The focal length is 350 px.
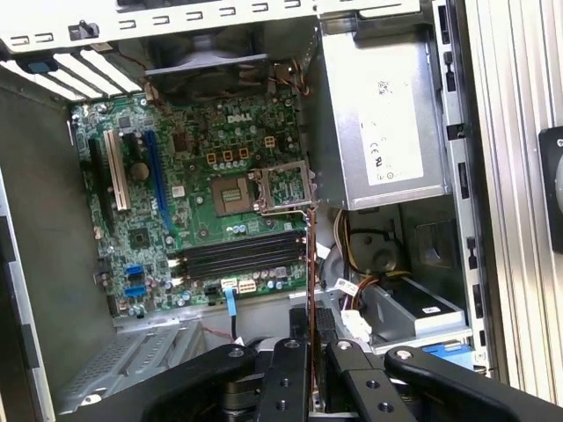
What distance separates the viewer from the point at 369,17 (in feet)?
0.782

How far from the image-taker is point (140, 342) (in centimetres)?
36.5

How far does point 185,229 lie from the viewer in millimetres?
392

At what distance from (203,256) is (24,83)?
23.1cm

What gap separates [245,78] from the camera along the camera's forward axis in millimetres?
291

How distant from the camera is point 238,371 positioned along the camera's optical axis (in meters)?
0.103

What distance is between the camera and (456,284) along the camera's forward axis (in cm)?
27.5

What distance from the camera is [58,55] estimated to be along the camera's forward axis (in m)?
0.266

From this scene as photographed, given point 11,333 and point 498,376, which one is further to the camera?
point 498,376

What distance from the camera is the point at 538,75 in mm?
420

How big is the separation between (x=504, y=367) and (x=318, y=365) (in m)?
0.211

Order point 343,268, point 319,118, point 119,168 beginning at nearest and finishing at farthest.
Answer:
point 319,118
point 119,168
point 343,268

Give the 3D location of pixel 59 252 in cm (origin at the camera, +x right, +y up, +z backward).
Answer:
(-20.7, -3.5, -32.0)

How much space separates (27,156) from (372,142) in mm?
292

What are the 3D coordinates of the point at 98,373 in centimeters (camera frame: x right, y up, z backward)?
(-16.2, -14.0, -30.4)

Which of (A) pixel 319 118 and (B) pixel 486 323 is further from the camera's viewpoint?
(A) pixel 319 118

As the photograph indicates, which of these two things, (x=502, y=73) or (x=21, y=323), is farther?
(x=502, y=73)

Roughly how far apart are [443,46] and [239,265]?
11.11 inches

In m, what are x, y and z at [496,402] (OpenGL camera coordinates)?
(0.051, -0.045, -0.082)

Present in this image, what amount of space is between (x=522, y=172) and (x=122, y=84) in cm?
47.5

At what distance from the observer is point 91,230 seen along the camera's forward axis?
0.385 metres

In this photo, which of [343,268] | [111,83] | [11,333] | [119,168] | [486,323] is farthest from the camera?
[343,268]

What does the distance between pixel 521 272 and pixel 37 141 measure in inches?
22.08
